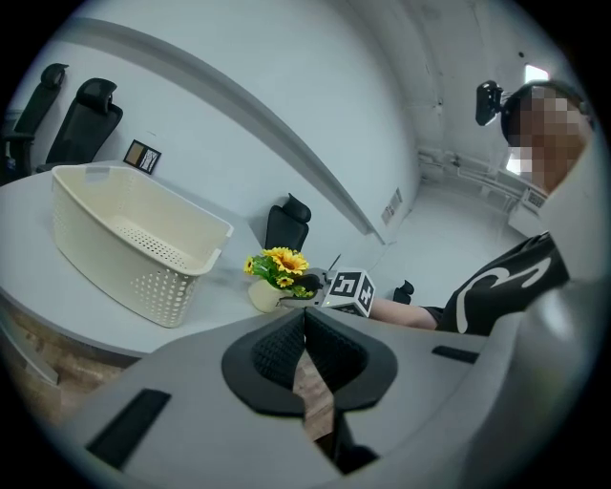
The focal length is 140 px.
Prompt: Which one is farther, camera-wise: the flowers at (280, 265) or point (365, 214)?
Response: point (365, 214)

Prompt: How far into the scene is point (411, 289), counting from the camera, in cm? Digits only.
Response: 168.1

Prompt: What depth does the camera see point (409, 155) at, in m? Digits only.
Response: 1.484

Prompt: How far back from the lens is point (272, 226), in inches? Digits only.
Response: 38.5

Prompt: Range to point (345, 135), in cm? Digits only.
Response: 95.0

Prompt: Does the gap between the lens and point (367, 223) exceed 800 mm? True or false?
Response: true

